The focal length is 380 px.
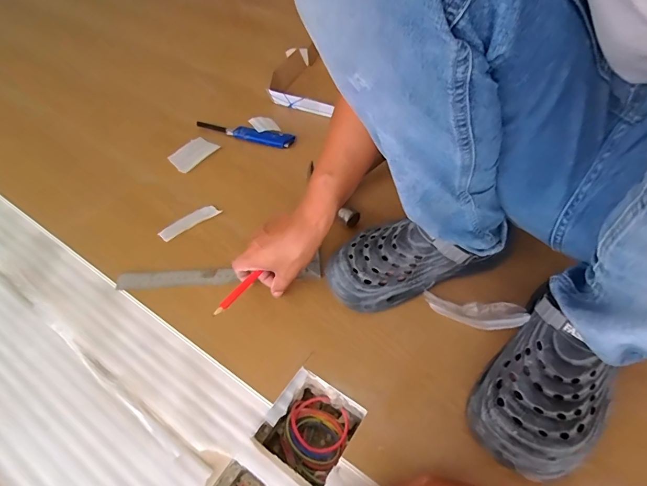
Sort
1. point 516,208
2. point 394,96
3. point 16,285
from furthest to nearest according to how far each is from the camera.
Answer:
1. point 16,285
2. point 516,208
3. point 394,96

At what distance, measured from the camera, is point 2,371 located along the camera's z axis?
1.549 feet

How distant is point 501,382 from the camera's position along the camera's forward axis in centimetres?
41.7

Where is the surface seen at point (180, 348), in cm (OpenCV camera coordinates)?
(-18.5, 13.6, 48.8)

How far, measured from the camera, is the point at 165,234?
0.609 meters

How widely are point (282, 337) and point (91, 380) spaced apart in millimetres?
284

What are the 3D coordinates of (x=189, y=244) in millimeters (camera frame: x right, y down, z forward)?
(-300, 3, 842)

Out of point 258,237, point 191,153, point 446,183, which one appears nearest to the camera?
point 446,183

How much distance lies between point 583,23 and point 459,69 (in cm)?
8.3

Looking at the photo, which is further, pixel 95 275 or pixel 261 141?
pixel 261 141

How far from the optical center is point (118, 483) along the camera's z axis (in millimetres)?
393

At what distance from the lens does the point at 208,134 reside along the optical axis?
2.593 feet

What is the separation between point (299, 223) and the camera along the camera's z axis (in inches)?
18.05

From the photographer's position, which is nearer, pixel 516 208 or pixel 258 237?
pixel 516 208

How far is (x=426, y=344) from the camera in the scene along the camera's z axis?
528 mm

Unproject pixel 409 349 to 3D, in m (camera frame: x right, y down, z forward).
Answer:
(0.120, 0.148, 0.527)

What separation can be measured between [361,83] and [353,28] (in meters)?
0.047

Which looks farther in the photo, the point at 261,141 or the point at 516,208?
the point at 261,141

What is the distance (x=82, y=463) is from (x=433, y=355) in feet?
1.425

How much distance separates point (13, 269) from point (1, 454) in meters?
0.268

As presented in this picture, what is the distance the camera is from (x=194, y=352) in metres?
0.486

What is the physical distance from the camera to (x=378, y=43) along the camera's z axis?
8.66 inches

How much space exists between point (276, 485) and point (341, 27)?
42.2 centimetres
